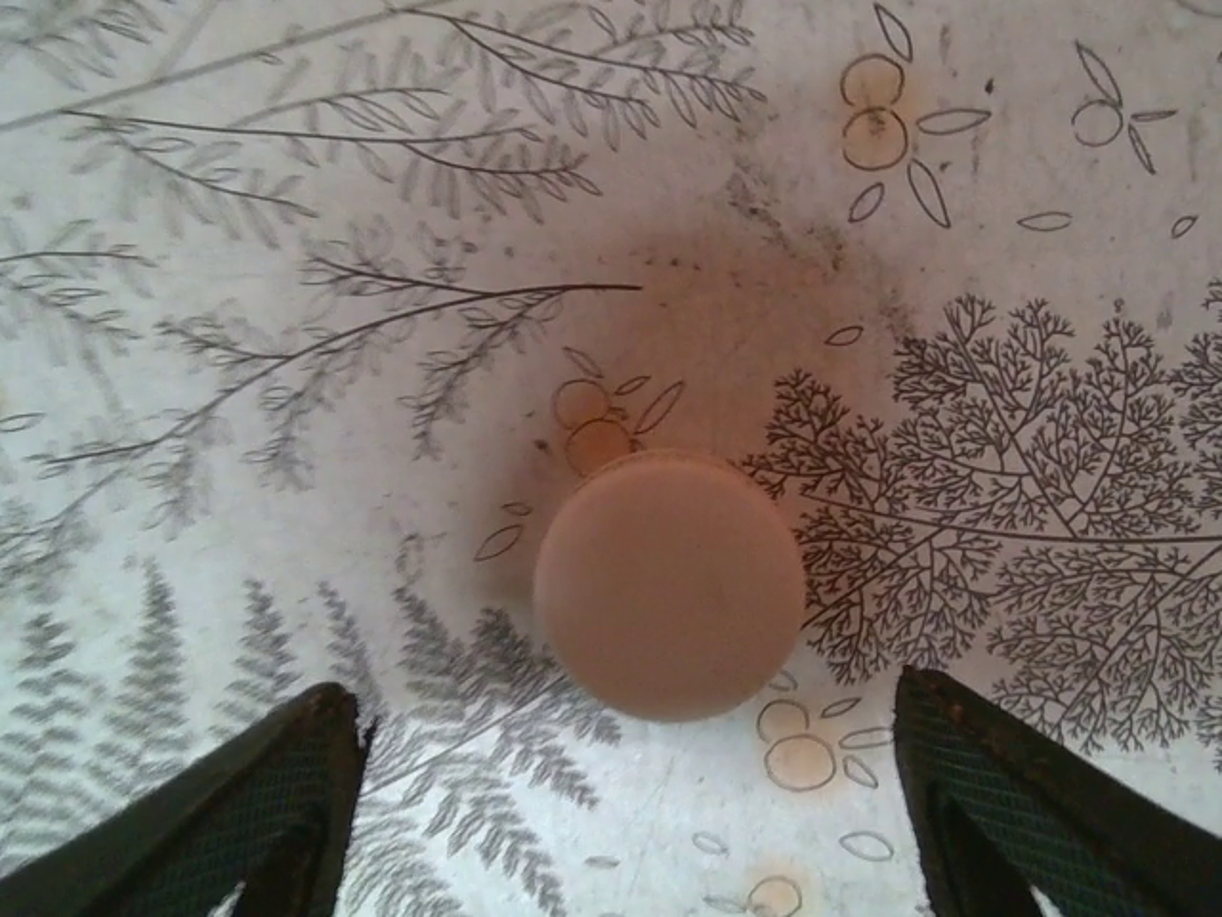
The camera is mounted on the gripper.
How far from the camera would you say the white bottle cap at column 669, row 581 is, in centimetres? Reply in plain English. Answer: The white bottle cap at column 669, row 581 has a depth from the camera of 10.5cm.
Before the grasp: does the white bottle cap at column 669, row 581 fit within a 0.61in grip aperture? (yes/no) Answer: no
